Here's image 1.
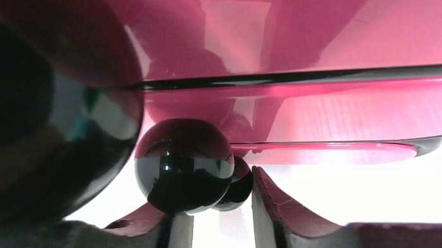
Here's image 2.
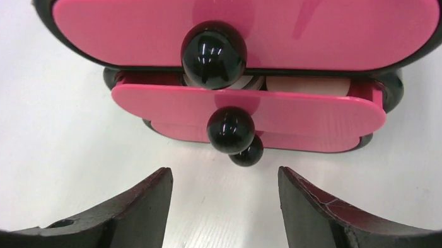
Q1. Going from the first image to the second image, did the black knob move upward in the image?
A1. yes

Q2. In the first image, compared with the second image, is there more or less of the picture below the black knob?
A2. less

